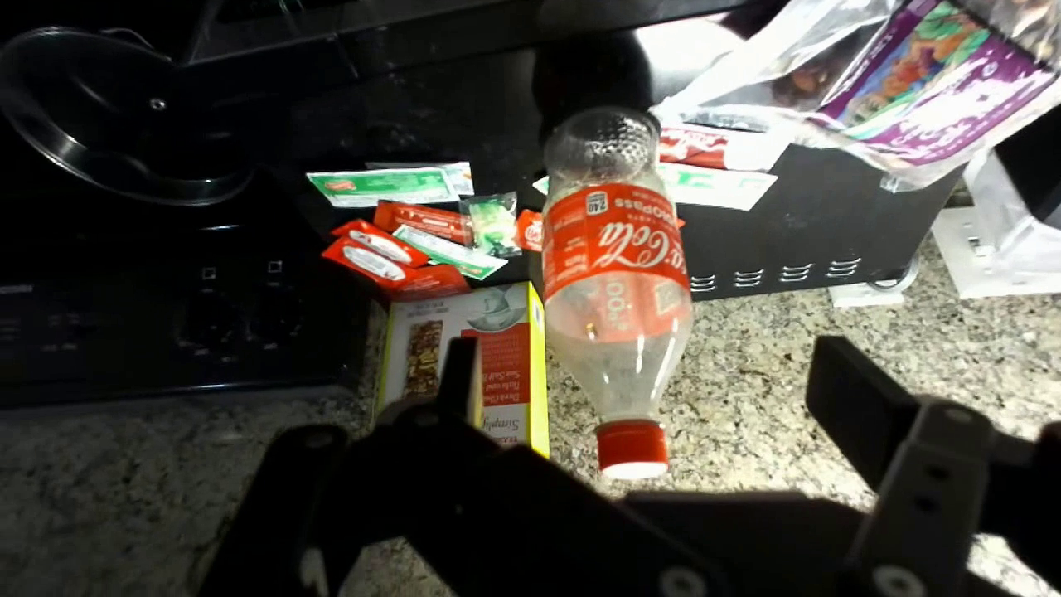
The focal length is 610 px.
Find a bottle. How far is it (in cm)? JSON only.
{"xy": [613, 255], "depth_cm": 27.4}
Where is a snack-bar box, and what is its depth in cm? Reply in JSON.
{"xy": [495, 313], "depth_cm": 53.5}
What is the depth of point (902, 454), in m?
0.097
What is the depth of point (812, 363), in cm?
16.0
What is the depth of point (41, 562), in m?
0.622
